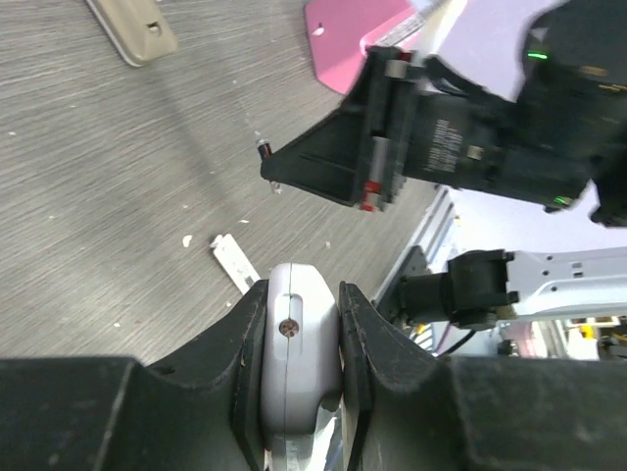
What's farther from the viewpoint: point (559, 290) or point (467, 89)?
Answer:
point (559, 290)
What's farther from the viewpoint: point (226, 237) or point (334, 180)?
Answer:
point (226, 237)
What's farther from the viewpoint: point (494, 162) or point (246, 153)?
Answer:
point (246, 153)
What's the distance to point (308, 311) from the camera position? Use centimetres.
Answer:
about 11.0 centimeters
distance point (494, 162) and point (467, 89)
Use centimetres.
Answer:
about 4.9 centimeters
